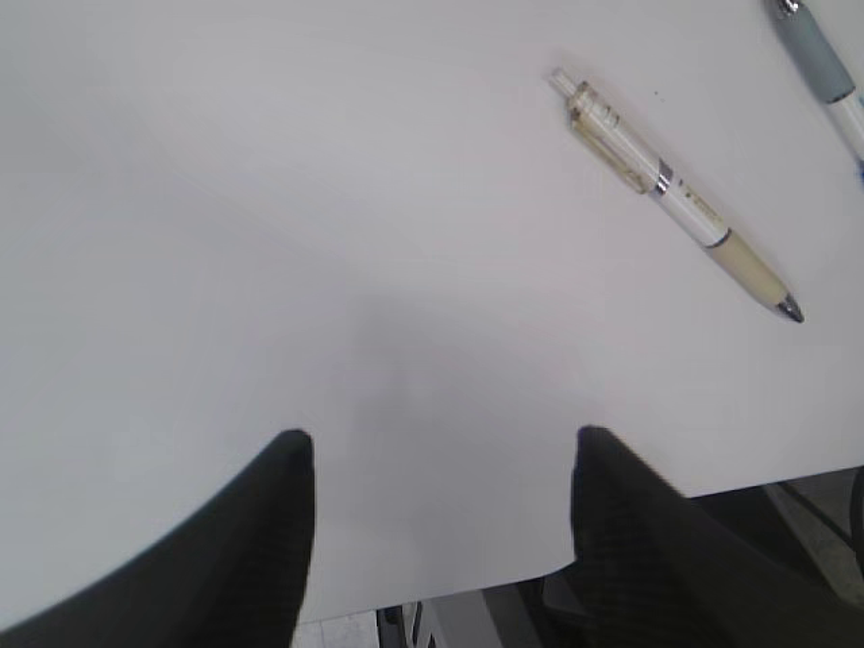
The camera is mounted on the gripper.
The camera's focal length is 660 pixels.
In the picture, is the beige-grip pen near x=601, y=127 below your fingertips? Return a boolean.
false
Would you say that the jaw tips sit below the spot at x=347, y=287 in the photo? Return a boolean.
true
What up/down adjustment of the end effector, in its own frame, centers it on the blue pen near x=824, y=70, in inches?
up by 2.5 inches
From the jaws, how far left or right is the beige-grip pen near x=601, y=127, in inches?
right by 2.4 inches
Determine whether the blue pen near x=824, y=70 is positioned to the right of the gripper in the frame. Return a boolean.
true
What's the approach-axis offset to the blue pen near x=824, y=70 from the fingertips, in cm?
18.3 centimetres
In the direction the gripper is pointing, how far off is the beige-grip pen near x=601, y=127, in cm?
16.3 centimetres
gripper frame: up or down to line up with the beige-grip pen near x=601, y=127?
up
